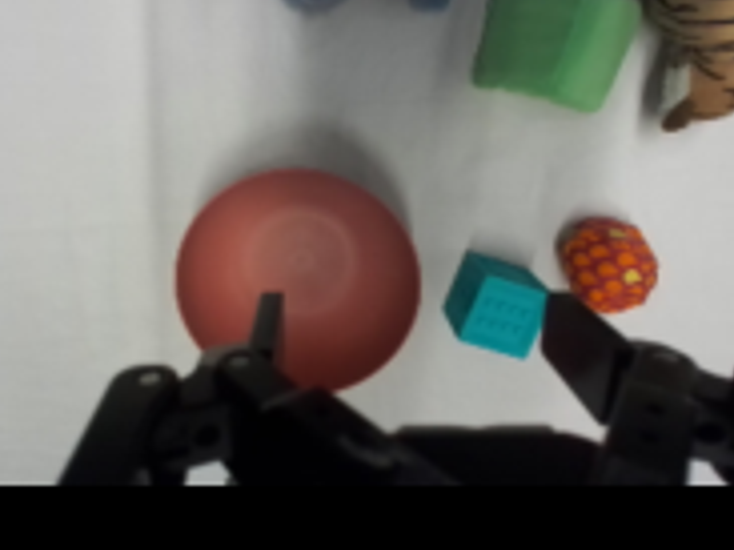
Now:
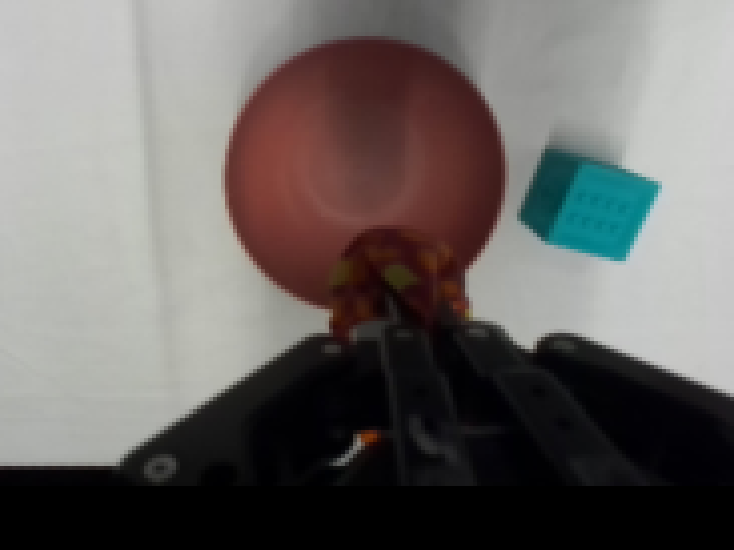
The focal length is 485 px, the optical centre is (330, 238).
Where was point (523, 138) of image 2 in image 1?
[446, 242]
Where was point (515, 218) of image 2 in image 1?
[439, 312]
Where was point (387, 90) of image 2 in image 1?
[326, 198]
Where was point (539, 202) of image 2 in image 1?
[458, 299]
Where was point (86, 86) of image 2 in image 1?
[58, 179]
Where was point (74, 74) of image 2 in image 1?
[48, 169]
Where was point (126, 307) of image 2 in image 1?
[86, 373]
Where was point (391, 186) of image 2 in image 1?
[330, 277]
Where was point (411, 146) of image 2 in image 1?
[348, 244]
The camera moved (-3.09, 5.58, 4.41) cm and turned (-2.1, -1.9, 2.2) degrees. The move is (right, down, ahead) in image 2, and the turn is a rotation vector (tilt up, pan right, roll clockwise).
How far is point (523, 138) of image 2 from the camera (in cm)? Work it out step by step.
Same point in image 1: (446, 242)
Lens distortion: small
Corrected for the turn = (446, 242) rotated by (2.1, 1.9, -2.2) degrees = (463, 219)
Disparity in y = 219 - 138 = 81 px
Pixels from centre = 219 - 238 = -19 px
Depth = (focal length · move down - pixels from centre · move ahead) / disparity = (485 · 5.58 - (-19) · 4.41) / 81 = (2706.3 - (-83.79)) / 81 = 2790.09 / 81 = 34.4 cm
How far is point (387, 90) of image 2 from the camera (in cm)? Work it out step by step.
Same point in image 1: (326, 198)
Lens distortion: small
Corrected for the turn = (326, 198) rotated by (2.1, 1.9, -2.2) degrees = (340, 180)
Disparity in y = 180 - 90 = 90 px
Pixels from centre = 180 - 238 = -58 px
Depth = (focal length · move down - pixels from centre · move ahead) / disparity = (485 · 5.58 - (-58) · 4.41) / 90 = (2706.3 - (-255.78)) / 90 = 2962.08 / 90 = 32.9 cm
